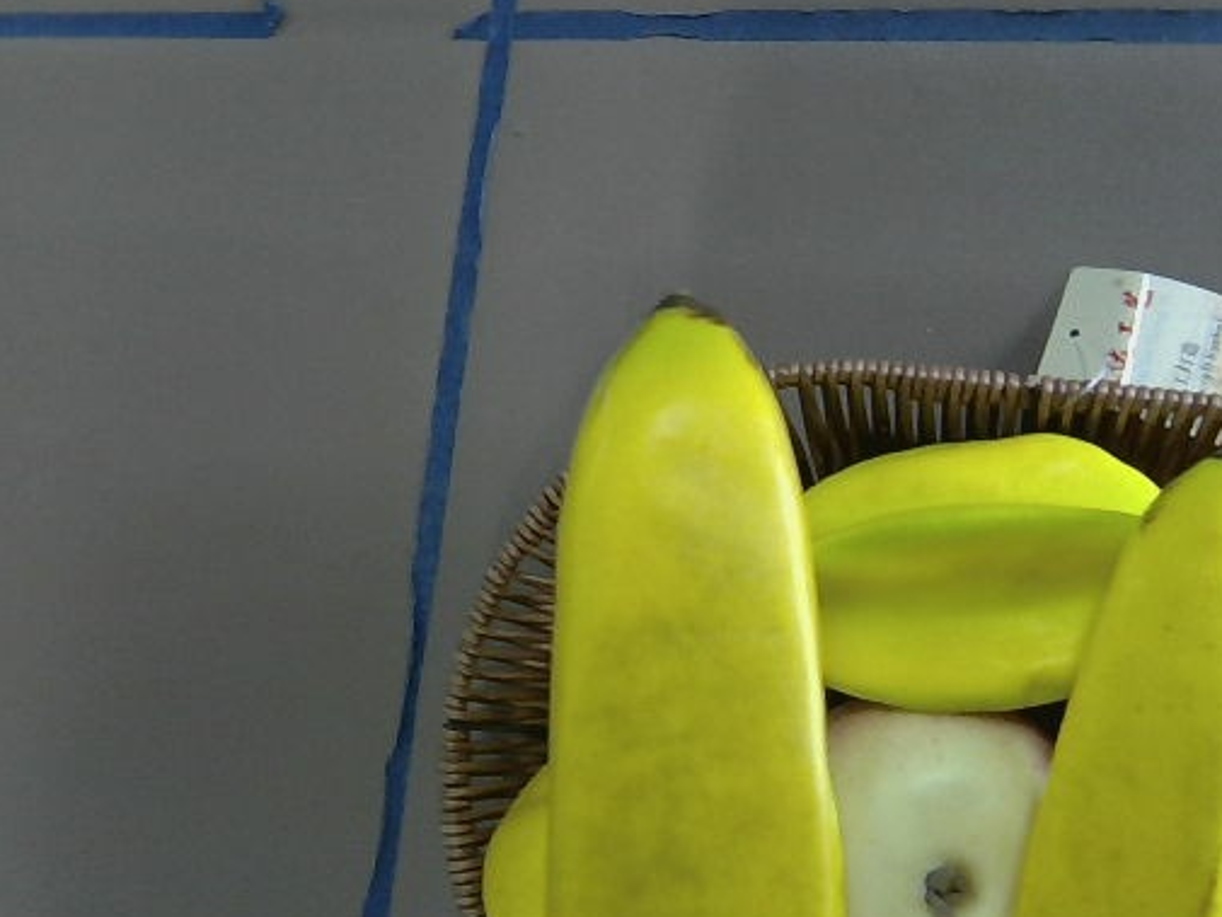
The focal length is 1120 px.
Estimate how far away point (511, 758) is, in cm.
33.6
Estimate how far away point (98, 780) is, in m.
0.416
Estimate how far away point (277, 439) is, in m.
0.404
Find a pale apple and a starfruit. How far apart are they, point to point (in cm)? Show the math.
Pale apple: pixel (930, 860), depth ≈ 25.4 cm
Starfruit: pixel (966, 572), depth ≈ 26.6 cm
Gap across the image ≈ 6.5 cm
Depth gap = 26.6 - 25.4 = 1.2 cm
Straight-line distance = sqrt(gap across the image^2 + depth gap^2) = sqrt(6.5^2 + 1.2^2) = 6.6 cm
